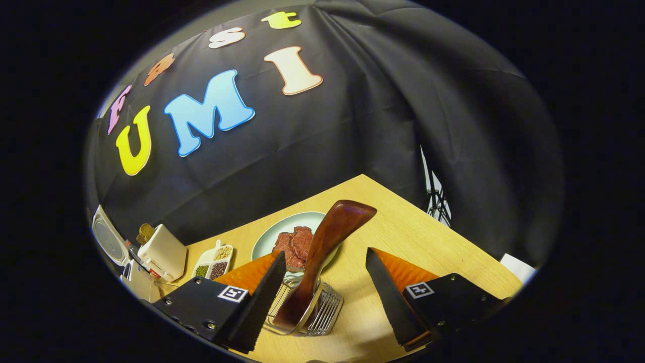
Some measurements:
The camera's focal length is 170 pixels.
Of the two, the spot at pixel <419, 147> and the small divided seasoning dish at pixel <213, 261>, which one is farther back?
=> spot at pixel <419, 147>
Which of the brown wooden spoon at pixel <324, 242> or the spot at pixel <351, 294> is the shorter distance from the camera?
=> brown wooden spoon at pixel <324, 242>
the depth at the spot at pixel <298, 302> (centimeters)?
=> 11.3
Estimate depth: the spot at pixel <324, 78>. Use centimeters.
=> 52.1
